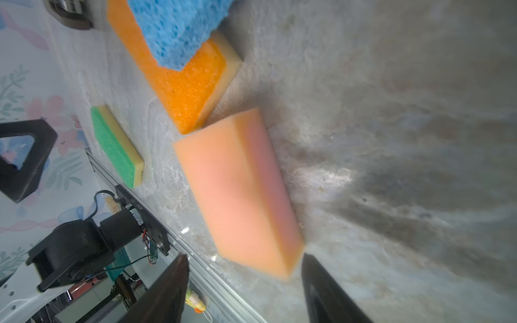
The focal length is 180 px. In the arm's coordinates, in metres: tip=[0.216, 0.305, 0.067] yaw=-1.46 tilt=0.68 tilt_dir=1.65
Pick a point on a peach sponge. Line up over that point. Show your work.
Peach sponge: at (237, 190)
Spot straight below the gripper: (266, 235)
Offset right in the image: about -0.022 m
Offset up in the image: about 0.024 m
Image right, in the arm's axes = (cos(yaw), sin(yaw)) = (cos(-1.46), sin(-1.46)) = (0.111, -0.994)
Image up, in the arm's axes = (-sin(yaw), cos(yaw)) = (0.994, 0.111)
Move = offset right * image right + offset up * image up = -0.022 * (0.111, -0.994) + 0.024 * (0.994, 0.111) = (0.021, 0.025) m
New position = tip + move = (0.216, 0.305) + (0.021, 0.025) = (0.237, 0.330) m
Distance to move = sqrt(0.021^2 + 0.025^2) = 0.033 m
Already lined up (within 0.02 m)? 0.033 >= 0.02, so no
